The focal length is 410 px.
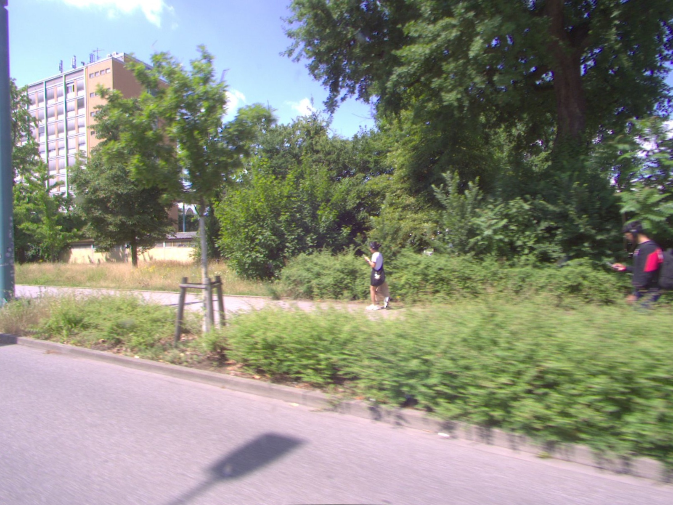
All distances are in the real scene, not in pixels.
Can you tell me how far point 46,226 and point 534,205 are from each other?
32481mm

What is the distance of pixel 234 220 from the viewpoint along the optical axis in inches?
674

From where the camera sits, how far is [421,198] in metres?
20.4

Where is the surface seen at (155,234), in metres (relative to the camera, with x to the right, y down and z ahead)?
(-11.18, -1.06, 25.51)

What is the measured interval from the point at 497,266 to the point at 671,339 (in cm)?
634

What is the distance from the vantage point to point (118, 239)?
25808 millimetres

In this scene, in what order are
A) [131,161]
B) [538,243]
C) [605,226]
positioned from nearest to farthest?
[131,161]
[605,226]
[538,243]

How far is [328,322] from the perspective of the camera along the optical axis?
497cm

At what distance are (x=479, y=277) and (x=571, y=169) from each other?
3.95 m

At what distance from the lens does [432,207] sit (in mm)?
20025

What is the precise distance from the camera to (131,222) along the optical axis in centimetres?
2512

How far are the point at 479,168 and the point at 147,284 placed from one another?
1607 centimetres

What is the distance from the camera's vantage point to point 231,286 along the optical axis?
14575mm

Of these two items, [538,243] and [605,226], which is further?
[538,243]

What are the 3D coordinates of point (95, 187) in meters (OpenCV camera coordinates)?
(-14.50, -3.74, 24.82)

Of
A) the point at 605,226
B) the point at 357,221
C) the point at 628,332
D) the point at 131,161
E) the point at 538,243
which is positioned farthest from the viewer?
the point at 357,221

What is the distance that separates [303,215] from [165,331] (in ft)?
44.5

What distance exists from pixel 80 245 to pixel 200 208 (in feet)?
150

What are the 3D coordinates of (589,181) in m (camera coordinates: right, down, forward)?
(6.43, -1.73, 10.58)

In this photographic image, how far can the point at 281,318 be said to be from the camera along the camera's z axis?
19.8 ft

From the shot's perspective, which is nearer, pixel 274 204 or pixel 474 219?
pixel 474 219

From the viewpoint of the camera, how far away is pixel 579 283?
8.72 metres

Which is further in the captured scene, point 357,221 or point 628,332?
point 357,221
